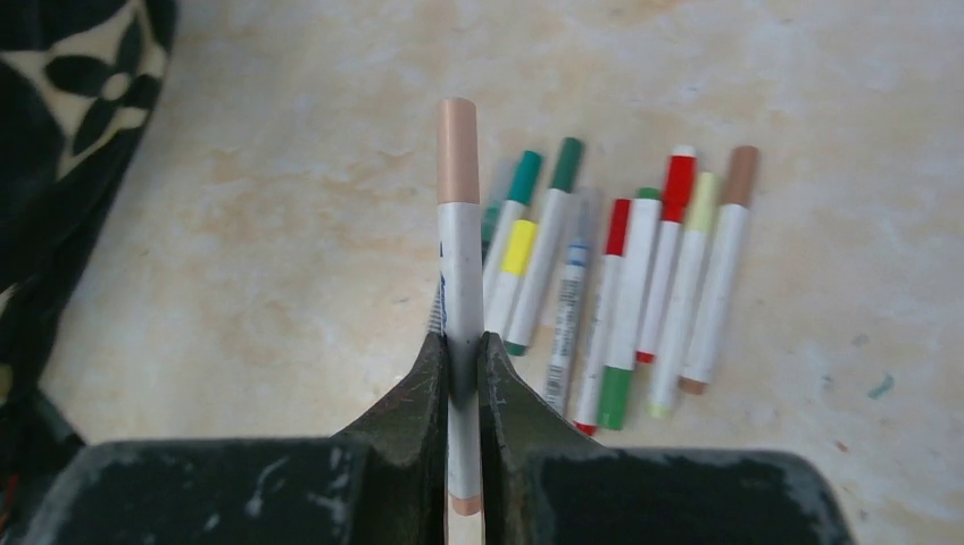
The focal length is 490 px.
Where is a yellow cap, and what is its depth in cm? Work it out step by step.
Location: (523, 227)
Edges: (512, 273), (526, 220)
Size in the image = √((526 - 512)² + (273 - 220)²) = 55 px
Physical size ≈ 3.0 cm
Distance = focal length · physical size / size in the image = 490 · 3.0 / 55 = 26.7 cm
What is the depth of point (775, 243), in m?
0.234
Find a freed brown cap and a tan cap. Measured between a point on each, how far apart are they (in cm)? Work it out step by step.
Freed brown cap: at (745, 158), depth ≈ 23.8 cm
Tan cap: at (456, 108), depth ≈ 14.1 cm
Difference across the image ≈ 13.6 cm
Depth difference = 23.8 - 14.1 = 9.7 cm
Distance = √(difference across the image² + depth difference²) = √(13.6² + 9.7²) = 16.7 cm
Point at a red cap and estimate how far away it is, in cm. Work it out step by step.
Location: (621, 204)
Edges: (613, 254), (623, 199)
Size in the image = √((623 - 613)² + (254 - 199)²) = 56 px
Physical size ≈ 2.9 cm
Distance = focal length · physical size / size in the image = 490 · 2.9 / 56 = 25.4 cm
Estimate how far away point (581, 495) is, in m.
0.032
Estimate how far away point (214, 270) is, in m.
0.359
